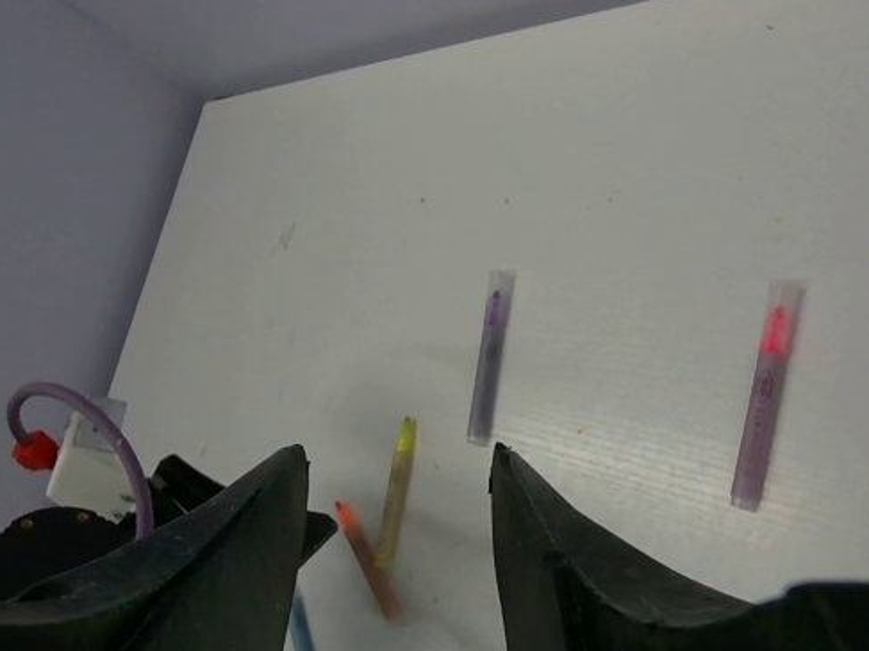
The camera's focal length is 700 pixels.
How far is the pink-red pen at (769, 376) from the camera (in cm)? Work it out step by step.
Real span ≈ 12.3 cm
Endpoints: (742, 509), (790, 281)
Span in the image = √((790 - 742)² + (509 - 281)²) = 233 px
Distance = focal length × real span / span in the image = 700 × 12.3 / 233 = 37.0 cm
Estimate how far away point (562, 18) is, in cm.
53.2
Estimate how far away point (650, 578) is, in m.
0.082
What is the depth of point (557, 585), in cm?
8.0
